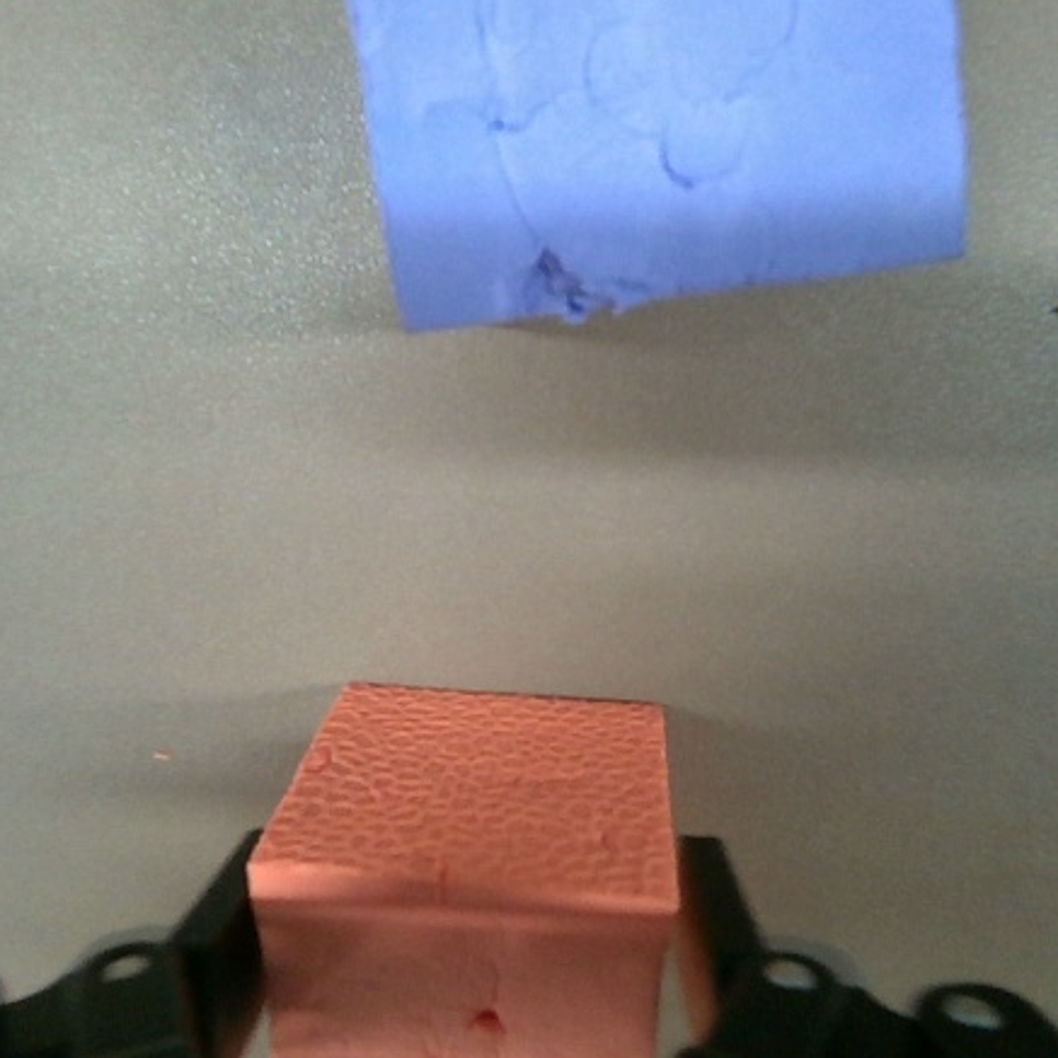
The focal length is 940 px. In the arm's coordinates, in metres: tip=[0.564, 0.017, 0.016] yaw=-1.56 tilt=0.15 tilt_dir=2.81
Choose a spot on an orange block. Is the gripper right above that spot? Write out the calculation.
Orange block: pixel (463, 863)
Where the gripper would land: (483, 912)
Error right in the picture ~ 0.001 m
Error up in the picture ~ 0.028 m
Picture right, in the arm's axes = (cos(yaw), sin(yaw)) = (cos(-1.56), sin(-1.56)) = (0.011, -1.000)
Picture up, in the arm's axes = (-sin(yaw), cos(yaw)) = (1.000, 0.011)
Move = error right * picture right + error up * picture up = 0.001 * (0.011, -1.000) + 0.028 * (1.000, 0.011) = (0.028, -0.001) m
Target = tip + move = (0.564, 0.017) + (0.028, -0.001) = (0.592, 0.016) m
Length of the move = sqrt(0.028**2 + (-0.001)**2) = 0.028 m
Lined up (within 0.02 m)? 0.028 >= 0.02, so no
